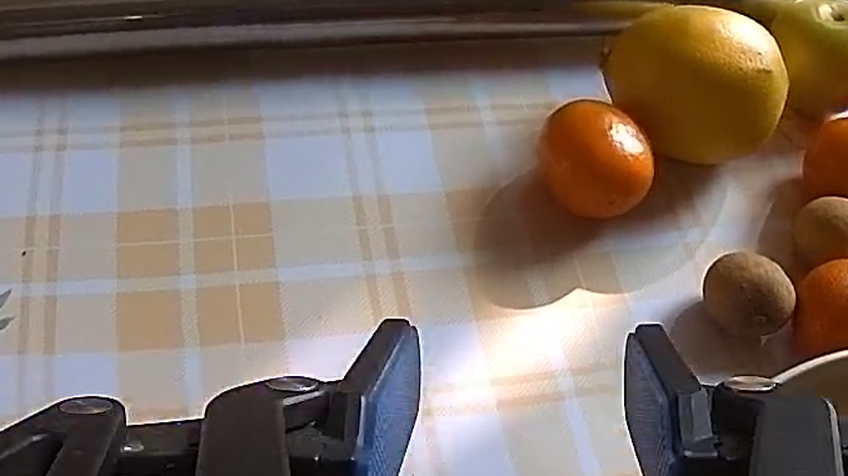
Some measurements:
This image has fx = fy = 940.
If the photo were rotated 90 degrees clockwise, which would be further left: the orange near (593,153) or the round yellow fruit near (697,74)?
the orange

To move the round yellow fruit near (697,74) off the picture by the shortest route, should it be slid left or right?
right

